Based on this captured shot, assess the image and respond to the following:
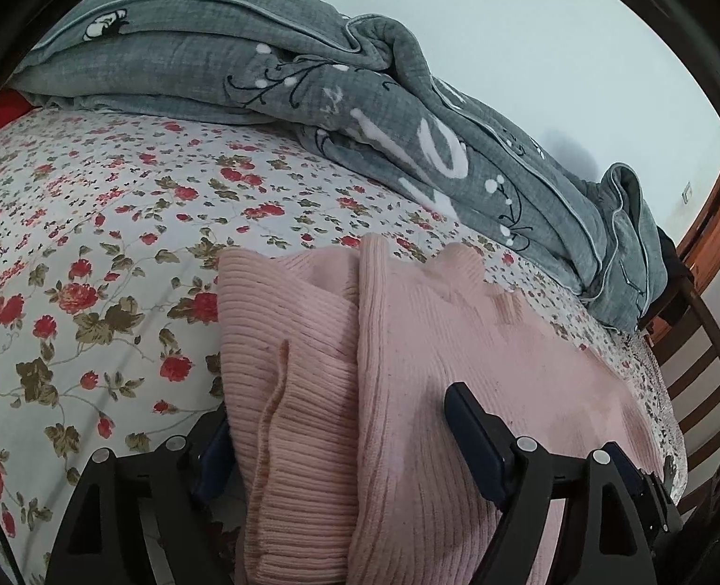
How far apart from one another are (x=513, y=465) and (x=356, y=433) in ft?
0.162

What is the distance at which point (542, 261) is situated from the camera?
1.448 ft

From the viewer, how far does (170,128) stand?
9.98 inches

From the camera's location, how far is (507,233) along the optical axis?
1.347 feet

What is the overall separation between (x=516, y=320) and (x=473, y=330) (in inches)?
3.22

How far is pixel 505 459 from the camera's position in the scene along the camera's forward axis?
0.065 m

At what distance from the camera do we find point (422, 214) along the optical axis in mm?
353

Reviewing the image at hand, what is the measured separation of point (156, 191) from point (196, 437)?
0.183 meters

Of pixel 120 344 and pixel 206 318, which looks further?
pixel 206 318

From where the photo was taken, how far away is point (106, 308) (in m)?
0.094

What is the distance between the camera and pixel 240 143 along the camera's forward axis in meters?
0.286

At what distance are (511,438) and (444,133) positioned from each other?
1.213 feet

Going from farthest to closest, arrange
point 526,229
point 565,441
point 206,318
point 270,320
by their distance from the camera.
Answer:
point 526,229, point 565,441, point 206,318, point 270,320

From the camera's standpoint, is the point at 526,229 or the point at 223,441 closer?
the point at 223,441

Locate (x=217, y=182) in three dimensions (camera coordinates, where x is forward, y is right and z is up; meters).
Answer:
(0.211, -0.119, 0.095)

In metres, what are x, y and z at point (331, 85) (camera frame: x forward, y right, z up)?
(0.277, -0.031, 0.247)

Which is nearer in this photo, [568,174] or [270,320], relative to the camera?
[270,320]

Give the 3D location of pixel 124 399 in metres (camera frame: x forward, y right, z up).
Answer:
(0.076, -0.088, -0.039)

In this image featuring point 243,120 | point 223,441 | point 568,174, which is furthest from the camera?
point 568,174

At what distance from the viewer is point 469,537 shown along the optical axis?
0.062 meters

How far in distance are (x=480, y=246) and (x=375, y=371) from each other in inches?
13.34

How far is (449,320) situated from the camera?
16.7 centimetres

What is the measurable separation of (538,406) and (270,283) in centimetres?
18.2
